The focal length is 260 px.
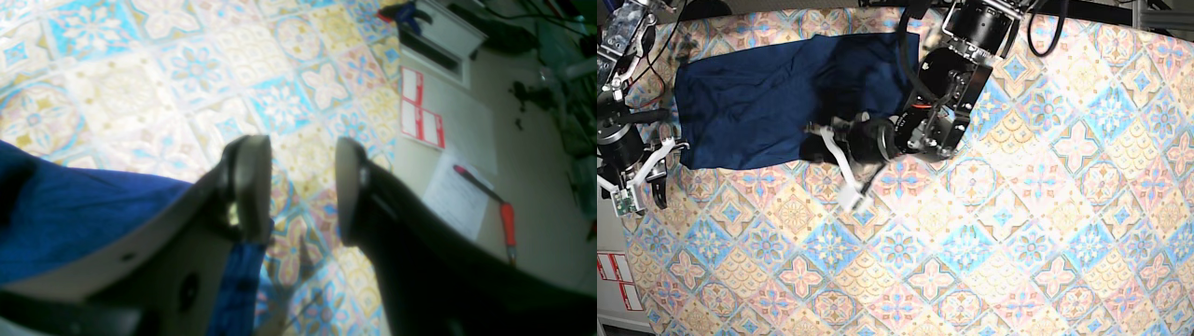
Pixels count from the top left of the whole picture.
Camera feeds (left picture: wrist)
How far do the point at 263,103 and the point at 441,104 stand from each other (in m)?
0.381

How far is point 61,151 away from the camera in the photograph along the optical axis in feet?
0.833

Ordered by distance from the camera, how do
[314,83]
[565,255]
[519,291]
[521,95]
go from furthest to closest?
[521,95] → [565,255] → [314,83] → [519,291]

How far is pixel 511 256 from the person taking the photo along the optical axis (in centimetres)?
48.3

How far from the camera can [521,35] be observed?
720 millimetres

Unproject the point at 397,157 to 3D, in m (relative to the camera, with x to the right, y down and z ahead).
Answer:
(0.166, -0.018, 0.434)

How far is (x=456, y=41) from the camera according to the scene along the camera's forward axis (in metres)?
0.557

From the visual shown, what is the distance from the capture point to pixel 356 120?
421 millimetres

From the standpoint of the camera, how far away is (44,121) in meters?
0.255

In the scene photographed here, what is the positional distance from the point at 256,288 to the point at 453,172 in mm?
409

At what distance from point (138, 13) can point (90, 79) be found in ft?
0.358

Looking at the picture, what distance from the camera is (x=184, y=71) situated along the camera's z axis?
32.7 centimetres

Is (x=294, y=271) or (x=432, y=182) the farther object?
(x=432, y=182)

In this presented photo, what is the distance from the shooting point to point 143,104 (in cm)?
29.7

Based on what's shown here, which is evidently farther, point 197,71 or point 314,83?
point 314,83

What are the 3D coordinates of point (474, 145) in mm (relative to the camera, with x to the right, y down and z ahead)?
(366, -48, 532)

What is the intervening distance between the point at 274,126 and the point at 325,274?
21.0 centimetres
